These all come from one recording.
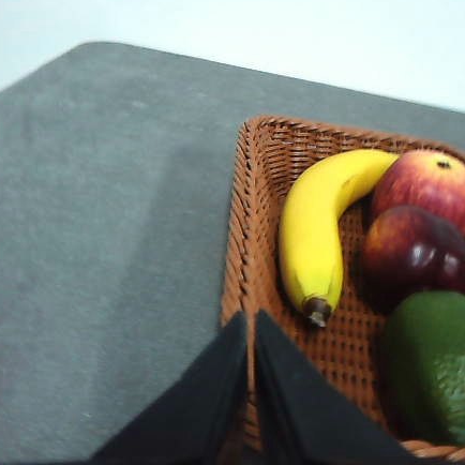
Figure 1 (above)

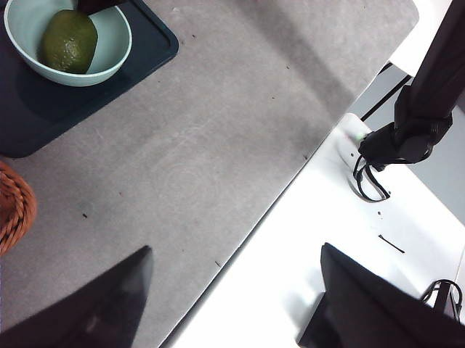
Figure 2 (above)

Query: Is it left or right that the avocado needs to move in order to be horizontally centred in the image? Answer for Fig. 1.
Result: Left
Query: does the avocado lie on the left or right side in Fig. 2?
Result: Left
